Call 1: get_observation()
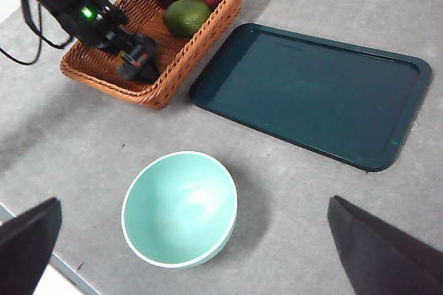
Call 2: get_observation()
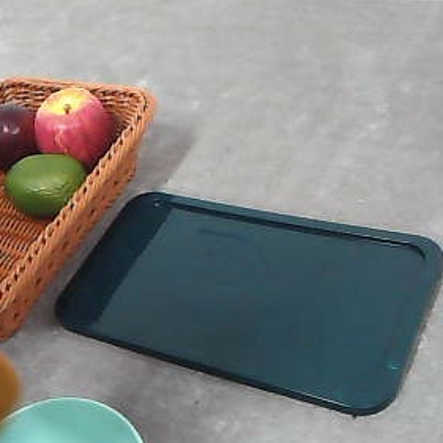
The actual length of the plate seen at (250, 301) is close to 10.6 inches.
